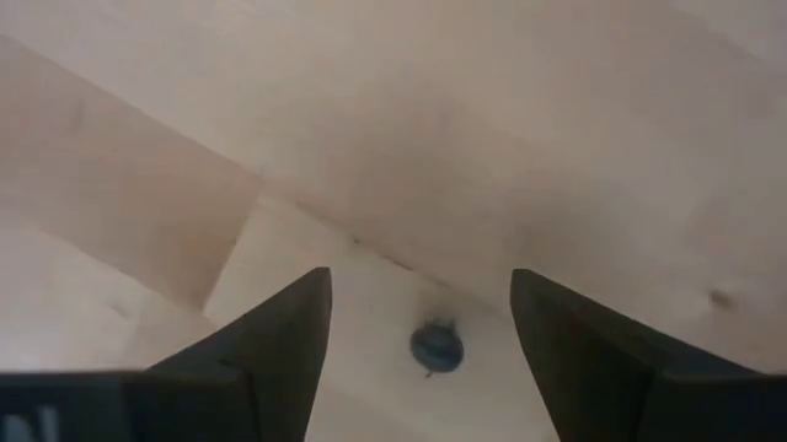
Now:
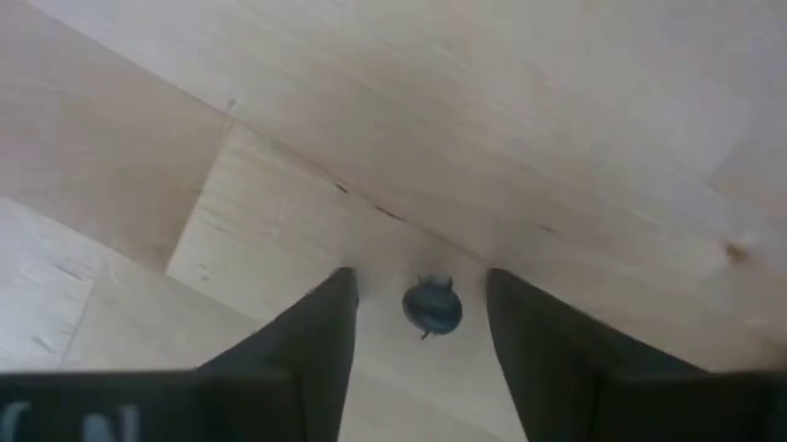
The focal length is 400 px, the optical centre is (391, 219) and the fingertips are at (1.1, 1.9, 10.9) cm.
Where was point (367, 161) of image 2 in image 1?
[378, 219]
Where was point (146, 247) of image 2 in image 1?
[186, 291]
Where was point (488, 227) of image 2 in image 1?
[489, 276]
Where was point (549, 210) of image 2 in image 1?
[542, 261]
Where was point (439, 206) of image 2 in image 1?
[443, 259]
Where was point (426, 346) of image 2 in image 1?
[428, 384]
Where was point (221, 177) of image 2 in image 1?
[253, 230]
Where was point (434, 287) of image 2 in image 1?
[438, 329]
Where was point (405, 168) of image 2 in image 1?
[412, 226]
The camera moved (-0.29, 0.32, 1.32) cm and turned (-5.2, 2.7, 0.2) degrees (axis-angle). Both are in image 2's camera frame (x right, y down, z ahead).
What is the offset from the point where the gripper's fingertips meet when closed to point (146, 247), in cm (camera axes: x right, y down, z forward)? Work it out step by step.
In image 1: (186, 291)
Lens distortion: small
Corrected for the turn = (186, 291) rotated by (5.2, -2.7, -0.2) degrees = (165, 256)
Parallax in x = 165 − 146 = 19 px
Pixels from centre = 165 − 391 = -226 px
Depth = (focal length × move right − pixels from centre × move ahead) / parallax = (400 × (-0.29) − (-226) × 1.32) / 19 = (-116 − (-298.32)) / 19 = 182.32 / 19 = 9.6 cm
Right of the camera = (x − centre x) × depth / focal length = (146 − 391) × 9.6 / 400 = -5.9 cm
Down from the camera = (y − centre y) × depth / focal length = (247 − 219) × 9.6 / 400 = 0.7 cm
From the fingertips = (right, down, depth) − fingertips = (-5.9, 0.7, 9.6) − (1.1, 1.9, 10.9) = (-7.0, -1.2, -1.3) cm
Between the fingers? no
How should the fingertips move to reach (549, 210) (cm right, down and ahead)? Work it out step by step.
In image 1: (542, 261)
Lens distortion: small
Corrected for the turn = (542, 261) rotated by (5.2, -2.7, -0.2) degrees = (520, 224)
Parallax in x = 520 − 549 = -29 px
Pixels from centre = 520 − 391 = 129 px
Depth = (focal length × move right − pixels from centre × move ahead) / parallax = (400 × (-0.29) − 129 × 1.32) / (-29) = (-116 − 170.28) / (-29) = -286.28 / (-29) = 9.9 cm
Right of the camera = (x − centre x) × depth / focal length = (549 − 391) × 9.9 / 400 = 3.9 cm
Down from the camera = (y − centre y) × depth / focal length = (210 − 219) × 9.9 / 400 = -0.2 cm
From the fingertips = (right, down, depth) − fingertips = (3.9, -0.2, 9.9) − (1.1, 1.9, 10.9) = (2.8, -2.1, -1.0) cm
Between the fingers? no
